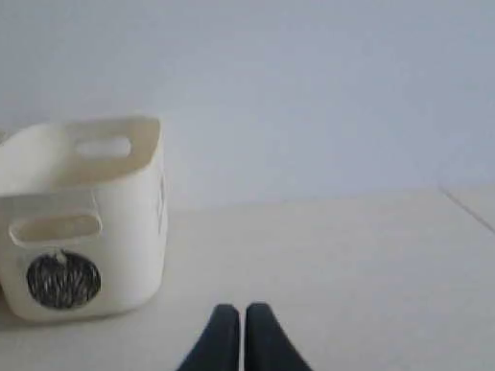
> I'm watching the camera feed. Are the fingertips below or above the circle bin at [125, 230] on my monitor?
below
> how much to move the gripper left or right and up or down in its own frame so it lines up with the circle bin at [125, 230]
112 mm to the left, then 102 mm down
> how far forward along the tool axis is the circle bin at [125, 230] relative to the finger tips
311 mm
